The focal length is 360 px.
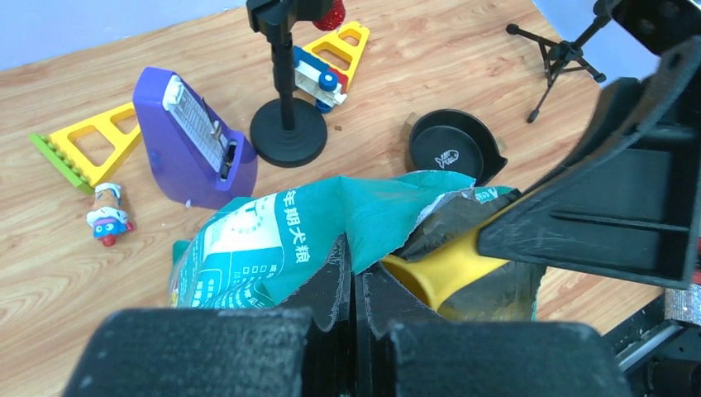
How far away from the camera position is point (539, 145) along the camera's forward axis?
0.573m

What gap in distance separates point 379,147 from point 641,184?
0.401 m

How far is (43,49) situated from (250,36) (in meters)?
0.286

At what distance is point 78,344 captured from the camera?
1.314ft

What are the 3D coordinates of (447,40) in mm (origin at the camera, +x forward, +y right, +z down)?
(623, 159, -283)

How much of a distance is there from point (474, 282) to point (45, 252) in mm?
503

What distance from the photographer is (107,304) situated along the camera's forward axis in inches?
16.46

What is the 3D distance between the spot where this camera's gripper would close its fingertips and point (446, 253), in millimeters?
52

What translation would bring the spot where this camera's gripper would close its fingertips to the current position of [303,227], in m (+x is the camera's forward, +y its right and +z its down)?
(0.020, -0.024, -0.006)

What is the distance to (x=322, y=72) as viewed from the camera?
1.618 feet

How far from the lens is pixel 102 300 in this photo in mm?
419

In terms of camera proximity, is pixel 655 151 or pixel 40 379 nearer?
pixel 655 151

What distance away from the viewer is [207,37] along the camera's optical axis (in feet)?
1.839

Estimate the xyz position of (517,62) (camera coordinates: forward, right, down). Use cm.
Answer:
(62.6, 28.4, -24.6)

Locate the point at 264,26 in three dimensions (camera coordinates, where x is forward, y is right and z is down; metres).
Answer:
(0.311, -0.080, -0.154)

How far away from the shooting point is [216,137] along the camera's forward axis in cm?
36.8

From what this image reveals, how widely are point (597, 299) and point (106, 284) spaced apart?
2.117ft

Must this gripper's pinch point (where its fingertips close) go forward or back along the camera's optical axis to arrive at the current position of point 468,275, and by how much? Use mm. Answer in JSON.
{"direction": "forward", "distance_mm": 21}

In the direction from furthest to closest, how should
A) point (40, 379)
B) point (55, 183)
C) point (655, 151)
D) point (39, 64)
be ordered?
point (39, 64) > point (55, 183) > point (40, 379) > point (655, 151)

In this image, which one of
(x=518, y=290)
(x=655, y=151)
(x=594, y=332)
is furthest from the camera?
(x=518, y=290)

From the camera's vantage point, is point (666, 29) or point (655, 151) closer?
point (655, 151)

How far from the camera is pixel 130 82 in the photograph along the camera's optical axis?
517 mm

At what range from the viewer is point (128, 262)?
1.432ft

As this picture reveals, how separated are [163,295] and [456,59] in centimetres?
57.1

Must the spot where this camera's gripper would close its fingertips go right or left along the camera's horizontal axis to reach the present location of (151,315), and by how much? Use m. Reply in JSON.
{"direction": "left", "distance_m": 0.019}

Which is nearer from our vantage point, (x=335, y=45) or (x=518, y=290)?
(x=518, y=290)

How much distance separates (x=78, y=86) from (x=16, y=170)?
5.52 inches
